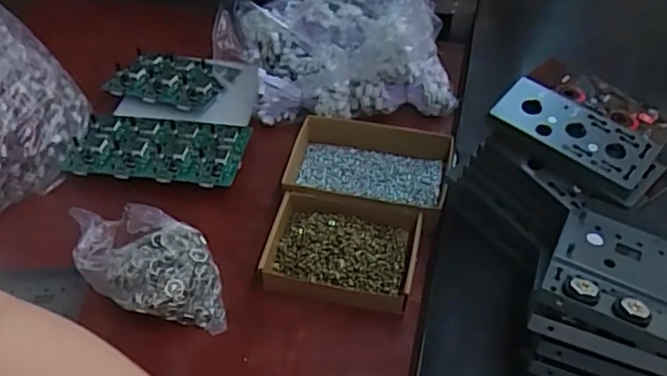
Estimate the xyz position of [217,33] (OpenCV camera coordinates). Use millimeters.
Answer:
(-158, -208, 856)

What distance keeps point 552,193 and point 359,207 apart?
0.242 m

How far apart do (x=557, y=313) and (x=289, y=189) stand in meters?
0.392

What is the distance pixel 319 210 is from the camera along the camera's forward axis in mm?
784

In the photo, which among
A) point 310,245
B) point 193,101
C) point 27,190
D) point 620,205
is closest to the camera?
point 620,205

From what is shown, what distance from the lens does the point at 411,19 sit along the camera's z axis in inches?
33.55

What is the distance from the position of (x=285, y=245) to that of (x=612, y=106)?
39.7 centimetres

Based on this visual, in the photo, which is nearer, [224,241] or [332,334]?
[332,334]

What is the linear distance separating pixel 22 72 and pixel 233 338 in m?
0.432

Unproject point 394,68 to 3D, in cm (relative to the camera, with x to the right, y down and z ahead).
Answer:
(8.7, -16.7, 88.3)

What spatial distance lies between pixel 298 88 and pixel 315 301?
0.359 metres

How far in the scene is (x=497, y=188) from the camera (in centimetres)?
66.6

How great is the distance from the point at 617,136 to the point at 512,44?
479mm

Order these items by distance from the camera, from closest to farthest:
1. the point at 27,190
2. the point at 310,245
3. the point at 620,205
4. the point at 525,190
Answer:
1. the point at 620,205
2. the point at 525,190
3. the point at 310,245
4. the point at 27,190

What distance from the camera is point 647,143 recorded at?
0.601m

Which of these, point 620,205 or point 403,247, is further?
point 403,247

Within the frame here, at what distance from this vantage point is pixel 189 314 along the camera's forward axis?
665mm

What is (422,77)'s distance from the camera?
920mm

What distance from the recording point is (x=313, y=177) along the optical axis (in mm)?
834

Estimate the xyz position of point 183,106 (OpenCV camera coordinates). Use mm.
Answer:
(-224, -119, 925)

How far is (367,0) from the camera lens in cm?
94.8

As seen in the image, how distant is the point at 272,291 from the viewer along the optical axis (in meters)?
0.695
